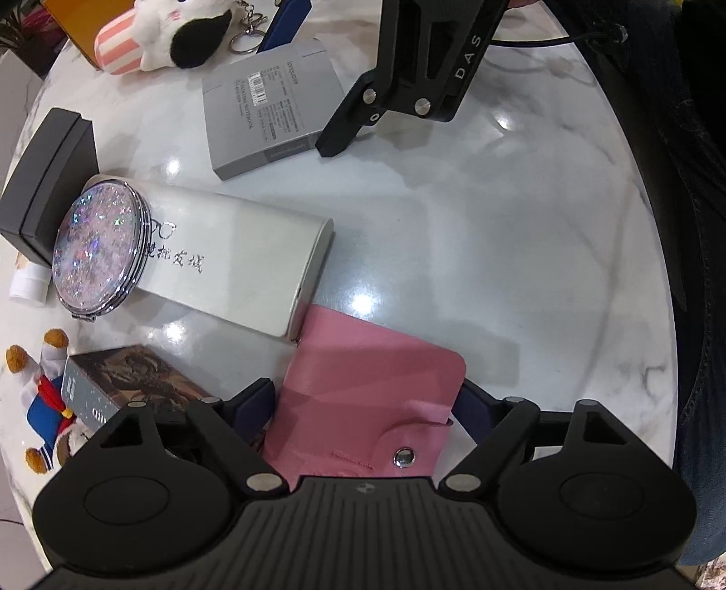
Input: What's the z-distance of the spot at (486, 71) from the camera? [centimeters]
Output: 19.3cm
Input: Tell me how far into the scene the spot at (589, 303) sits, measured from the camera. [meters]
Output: 0.177m
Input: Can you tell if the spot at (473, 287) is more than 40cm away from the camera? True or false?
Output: false
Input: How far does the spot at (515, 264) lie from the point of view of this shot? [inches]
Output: 7.0in
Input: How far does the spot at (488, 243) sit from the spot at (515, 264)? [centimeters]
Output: 2.0cm
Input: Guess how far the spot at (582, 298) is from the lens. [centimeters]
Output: 17.7cm
